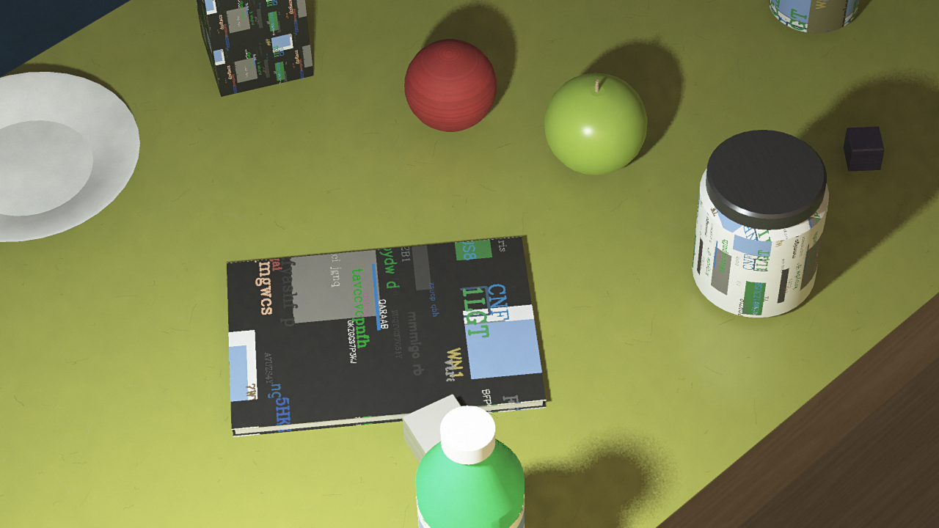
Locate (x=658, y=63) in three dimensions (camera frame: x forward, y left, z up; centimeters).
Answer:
(153.1, -14.1, 15.0)

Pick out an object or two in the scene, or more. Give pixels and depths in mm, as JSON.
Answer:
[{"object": "ball", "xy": [450, 85], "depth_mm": 1441}, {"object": "book", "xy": [380, 335], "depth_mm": 1364}]

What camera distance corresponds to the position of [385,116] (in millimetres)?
1503

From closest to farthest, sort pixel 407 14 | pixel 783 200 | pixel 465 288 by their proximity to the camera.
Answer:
pixel 783 200 < pixel 465 288 < pixel 407 14

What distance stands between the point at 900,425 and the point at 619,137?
0.641 metres

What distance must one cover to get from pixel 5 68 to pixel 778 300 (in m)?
1.561

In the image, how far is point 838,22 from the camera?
1534mm

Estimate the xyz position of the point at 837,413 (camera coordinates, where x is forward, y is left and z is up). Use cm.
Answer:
(76.4, -13.7, -5.6)

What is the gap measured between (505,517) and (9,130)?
55.2 centimetres

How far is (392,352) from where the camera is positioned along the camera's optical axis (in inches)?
53.34

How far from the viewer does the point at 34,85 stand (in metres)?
1.510

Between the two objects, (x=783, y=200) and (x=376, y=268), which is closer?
(x=783, y=200)

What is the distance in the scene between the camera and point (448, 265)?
1.401 m

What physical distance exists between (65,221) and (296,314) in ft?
0.601

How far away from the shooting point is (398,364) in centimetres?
134.9

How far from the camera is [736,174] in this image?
4.323 feet

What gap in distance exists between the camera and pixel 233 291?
4.562 ft

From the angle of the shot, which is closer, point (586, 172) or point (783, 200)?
point (783, 200)
